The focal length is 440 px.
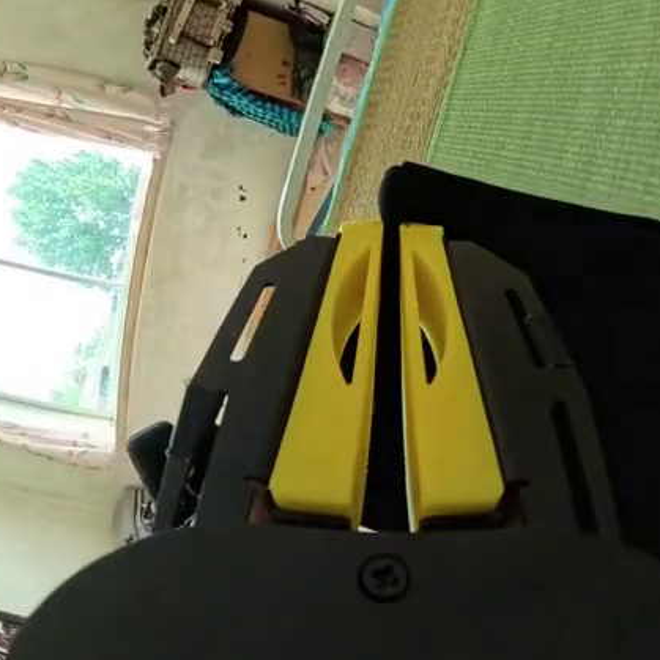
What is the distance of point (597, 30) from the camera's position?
284mm

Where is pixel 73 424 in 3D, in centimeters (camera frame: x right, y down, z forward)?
(-218.0, 87.2, 349.1)

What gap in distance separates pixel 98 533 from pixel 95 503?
0.369 meters

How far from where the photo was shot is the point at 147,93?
2430 mm

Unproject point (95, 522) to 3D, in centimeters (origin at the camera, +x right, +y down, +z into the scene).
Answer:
(-220.1, 185.9, 376.7)

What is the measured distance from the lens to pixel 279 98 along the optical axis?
2.047 metres

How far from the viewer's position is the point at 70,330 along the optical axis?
10.364 feet

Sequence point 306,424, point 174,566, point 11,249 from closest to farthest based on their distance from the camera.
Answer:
point 174,566 < point 306,424 < point 11,249

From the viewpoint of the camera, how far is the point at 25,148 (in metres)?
2.460

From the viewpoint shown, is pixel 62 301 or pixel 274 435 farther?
pixel 62 301

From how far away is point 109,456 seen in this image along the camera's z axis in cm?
351.3

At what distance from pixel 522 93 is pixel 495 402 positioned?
1.407ft

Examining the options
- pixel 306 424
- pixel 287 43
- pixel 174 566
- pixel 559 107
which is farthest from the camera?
pixel 287 43

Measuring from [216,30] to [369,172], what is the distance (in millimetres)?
1577

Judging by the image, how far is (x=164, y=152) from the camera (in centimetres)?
261.6

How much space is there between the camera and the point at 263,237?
310.0 centimetres

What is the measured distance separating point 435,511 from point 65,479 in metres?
4.388

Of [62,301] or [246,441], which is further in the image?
[62,301]

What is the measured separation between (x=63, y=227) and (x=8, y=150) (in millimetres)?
665

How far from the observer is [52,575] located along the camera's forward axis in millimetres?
3398

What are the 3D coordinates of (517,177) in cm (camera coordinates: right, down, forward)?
(18.1, -14.4, 38.3)

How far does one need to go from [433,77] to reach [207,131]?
250.5 centimetres

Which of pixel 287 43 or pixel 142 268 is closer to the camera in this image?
pixel 287 43
